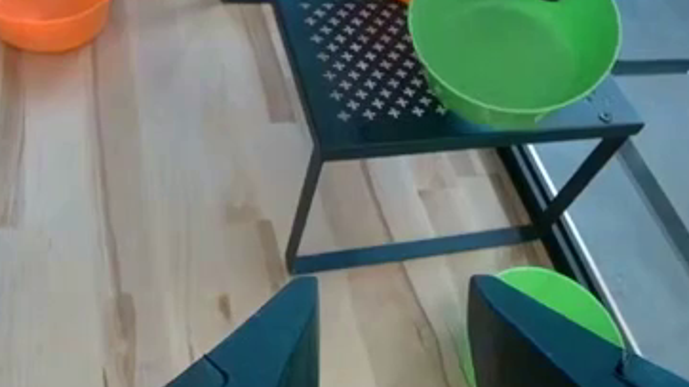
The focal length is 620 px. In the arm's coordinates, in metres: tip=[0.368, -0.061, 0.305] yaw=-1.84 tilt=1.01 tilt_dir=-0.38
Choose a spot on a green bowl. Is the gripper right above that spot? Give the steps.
Green bowl: at (514, 48)
Spot straight below the gripper: below the picture
Error right in the picture ≈ 0.118 m
Error up in the picture ≈ 0.259 m
Picture right, in the arm's axes = (cos(yaw), sin(yaw)) = (cos(-1.84), sin(-1.84)) = (-0.266, -0.964)
Picture up, in the arm's axes = (-sin(yaw), cos(yaw)) = (0.964, -0.266)
Move = error right * picture right + error up * picture up = 0.118 * (-0.266, -0.964) + 0.259 * (0.964, -0.266) = (0.218, -0.183) m
Goal = tip + move = (0.368, -0.061) + (0.218, -0.183) = (0.586, -0.244) m
Length of the move = sqrt(0.218^2 + (-0.183)^2) = 0.285 m
Lined up (within 0.02 m)? 0.285 >= 0.02, so no
